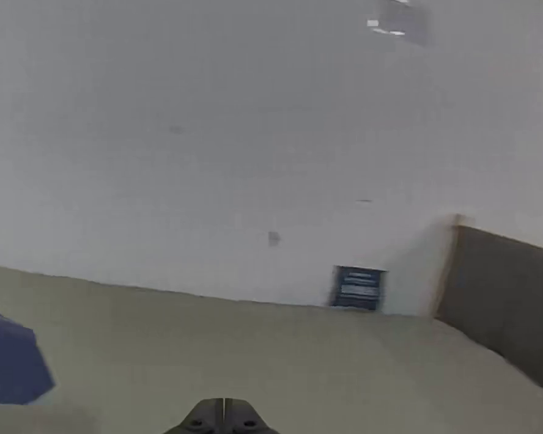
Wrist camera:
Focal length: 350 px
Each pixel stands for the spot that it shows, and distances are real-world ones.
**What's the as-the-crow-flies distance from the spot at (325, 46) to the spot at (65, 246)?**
I get 39.7 in.

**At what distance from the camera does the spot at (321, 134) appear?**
I'd estimate 40.3 in.

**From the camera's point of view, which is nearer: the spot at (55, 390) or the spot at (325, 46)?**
It looks like the spot at (55, 390) is nearer.

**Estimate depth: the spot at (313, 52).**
Around 39.0 in.

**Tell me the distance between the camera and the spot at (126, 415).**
That's 15.7 in.

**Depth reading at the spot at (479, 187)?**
44.6 in.

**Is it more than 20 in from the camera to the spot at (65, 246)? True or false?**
true

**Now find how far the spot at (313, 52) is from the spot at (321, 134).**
Roughly 10.1 in in a straight line.

